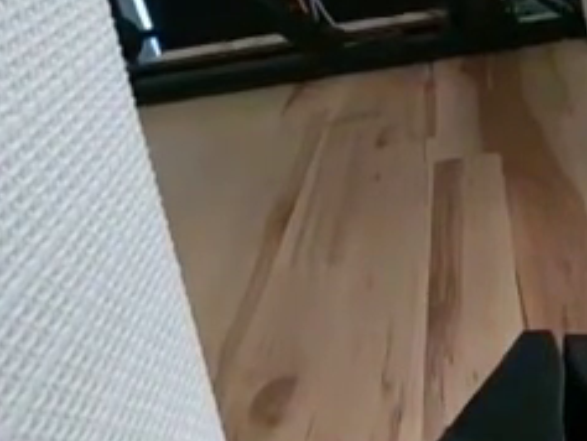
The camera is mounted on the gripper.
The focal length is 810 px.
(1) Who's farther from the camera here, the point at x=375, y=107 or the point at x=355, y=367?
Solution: The point at x=375, y=107.
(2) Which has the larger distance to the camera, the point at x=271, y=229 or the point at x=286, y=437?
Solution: The point at x=271, y=229.
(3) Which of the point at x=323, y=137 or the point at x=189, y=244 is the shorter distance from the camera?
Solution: The point at x=189, y=244.
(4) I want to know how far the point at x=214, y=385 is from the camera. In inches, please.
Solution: 14.9 inches.
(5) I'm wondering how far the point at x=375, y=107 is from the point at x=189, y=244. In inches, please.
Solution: 8.4 inches.
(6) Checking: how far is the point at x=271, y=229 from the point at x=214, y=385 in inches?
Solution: 5.7 inches.
